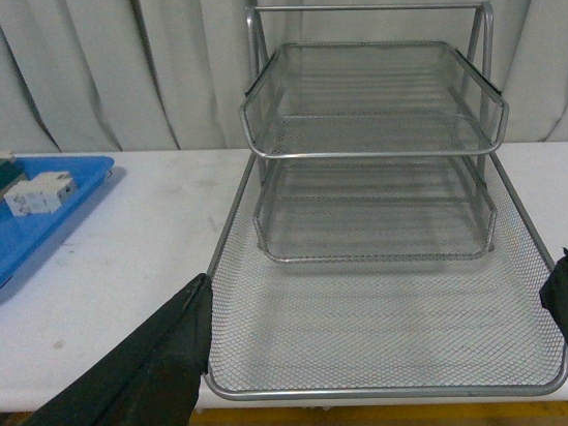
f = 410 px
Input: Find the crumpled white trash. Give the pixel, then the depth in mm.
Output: not in the image
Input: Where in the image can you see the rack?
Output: (367, 151)
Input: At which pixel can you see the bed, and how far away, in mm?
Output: not in frame
